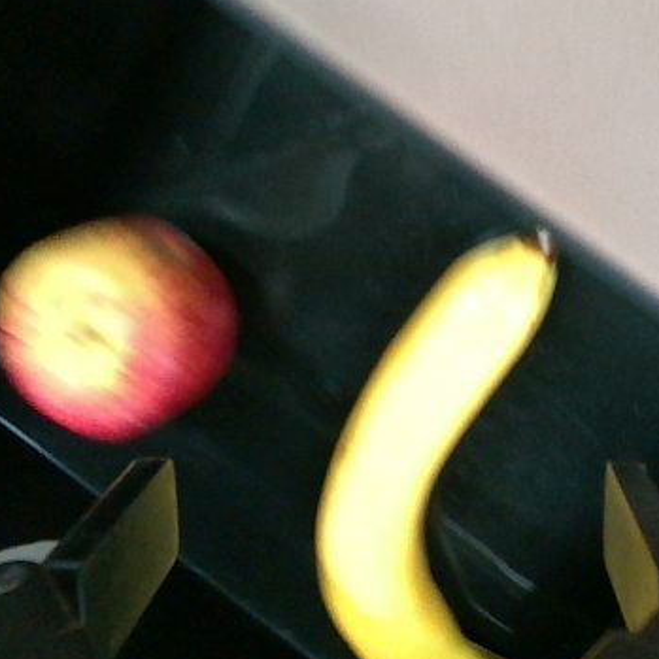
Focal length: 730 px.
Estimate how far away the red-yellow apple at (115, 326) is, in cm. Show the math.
Physical size ≈ 7.5 cm
Edge pixels: (68, 231), (164, 423)
Apparent size = √((164 - 68)² + (423 - 231)²) = 215 px
Depth = focal length · physical size / apparent size = 730 · 7.5 / 215 = 25.5 cm
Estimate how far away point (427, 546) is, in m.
0.304
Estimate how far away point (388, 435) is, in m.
0.255
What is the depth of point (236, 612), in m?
0.319
